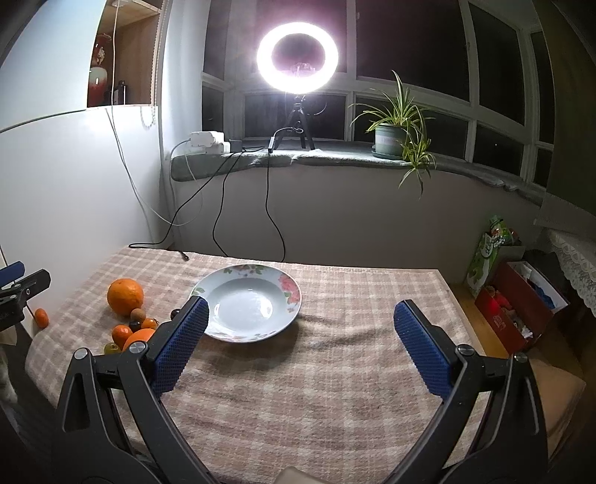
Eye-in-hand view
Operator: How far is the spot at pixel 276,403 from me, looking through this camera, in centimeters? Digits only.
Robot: 21.0
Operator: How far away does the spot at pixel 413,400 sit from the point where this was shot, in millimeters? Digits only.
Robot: 199
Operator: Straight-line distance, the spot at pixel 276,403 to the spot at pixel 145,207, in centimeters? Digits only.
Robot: 68.7
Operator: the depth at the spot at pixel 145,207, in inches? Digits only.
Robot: 24.4
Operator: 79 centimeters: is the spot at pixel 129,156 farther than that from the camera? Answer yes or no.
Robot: No
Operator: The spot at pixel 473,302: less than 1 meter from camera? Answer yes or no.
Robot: Yes
